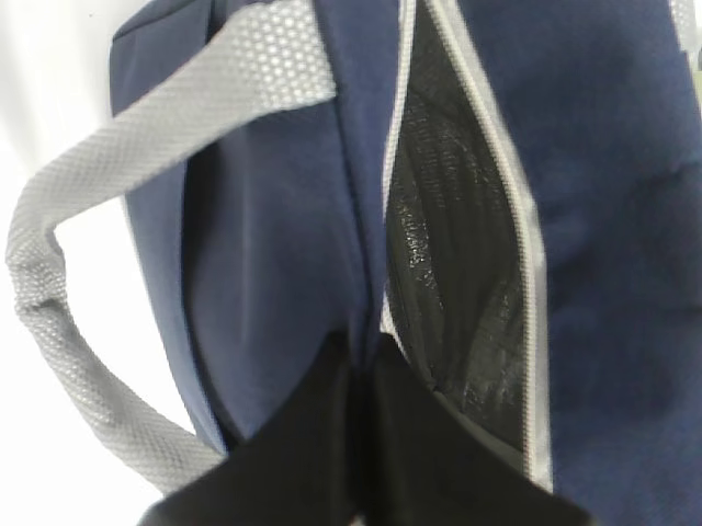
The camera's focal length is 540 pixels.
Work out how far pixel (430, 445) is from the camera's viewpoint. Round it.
Maybe 7 centimeters.
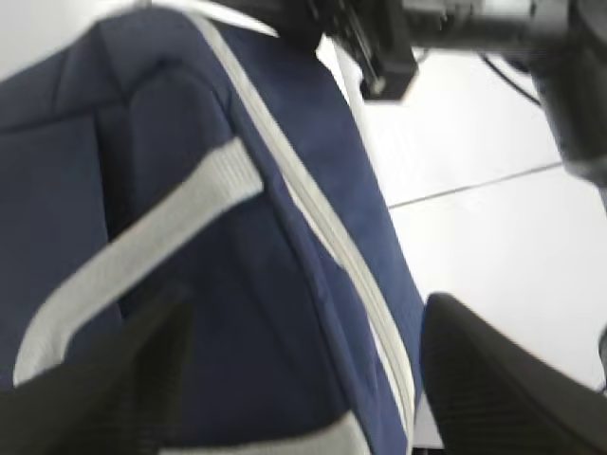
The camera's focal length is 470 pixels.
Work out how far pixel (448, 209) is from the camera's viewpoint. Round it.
Maybe 77 centimeters.
